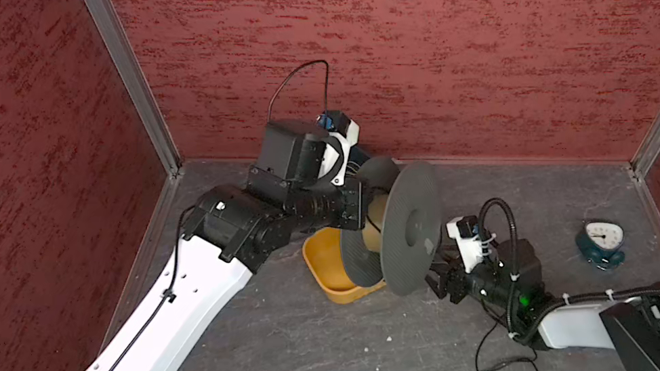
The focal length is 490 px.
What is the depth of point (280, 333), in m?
0.954
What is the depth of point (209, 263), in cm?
45.0
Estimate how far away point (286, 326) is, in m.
0.961
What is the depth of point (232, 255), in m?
0.448
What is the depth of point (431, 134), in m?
1.199
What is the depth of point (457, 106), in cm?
113.5
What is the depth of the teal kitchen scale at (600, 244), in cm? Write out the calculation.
Edge pixels: (600, 219), (600, 269)
Real size ~ 10.9 cm
Size in the image = 269 - 219 = 50 px
Distance from the camera = focal length * real size / size in the image = 490 * 10.9 / 50 = 106.8 cm
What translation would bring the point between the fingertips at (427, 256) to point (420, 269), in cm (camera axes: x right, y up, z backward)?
-1.5, -2.1, 3.0
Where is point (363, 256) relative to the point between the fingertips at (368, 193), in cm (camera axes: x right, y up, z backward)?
-0.8, -9.2, -0.6
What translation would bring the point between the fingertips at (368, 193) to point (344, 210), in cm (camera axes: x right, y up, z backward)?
-2.7, -2.4, 9.5
